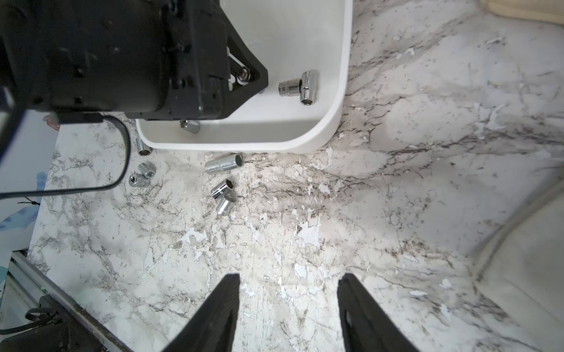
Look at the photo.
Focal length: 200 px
How far must I translate sideways so my jaws align with the matt silver socket near 228,201?
left by 6.7 centimetres
Forward distance along the gripper's axis, fingertips to the matt silver socket near 228,201?
about 13.5 centimetres
Gripper aimed at the long chromed steel socket near 232,162, within 2.5 centimetres?
no
With 20 centimetres more along my pointing direction, would I still be short of the long chromed steel socket near 232,162?
no
